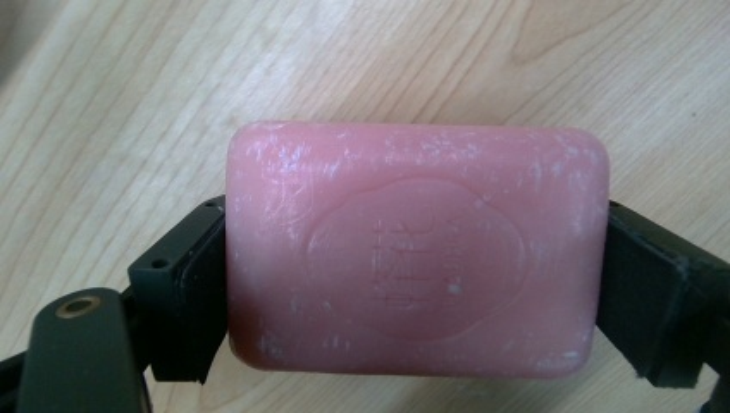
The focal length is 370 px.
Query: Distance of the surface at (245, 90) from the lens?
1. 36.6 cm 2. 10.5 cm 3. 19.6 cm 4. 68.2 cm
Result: 2. 10.5 cm
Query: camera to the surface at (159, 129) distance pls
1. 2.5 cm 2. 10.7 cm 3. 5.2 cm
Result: 2. 10.7 cm
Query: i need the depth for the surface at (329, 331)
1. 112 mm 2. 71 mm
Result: 2. 71 mm
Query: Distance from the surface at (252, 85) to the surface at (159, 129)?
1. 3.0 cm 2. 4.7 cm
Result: 1. 3.0 cm
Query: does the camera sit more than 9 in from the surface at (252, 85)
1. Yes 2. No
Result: 2. No
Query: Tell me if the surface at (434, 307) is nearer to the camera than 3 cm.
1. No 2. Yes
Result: 1. No
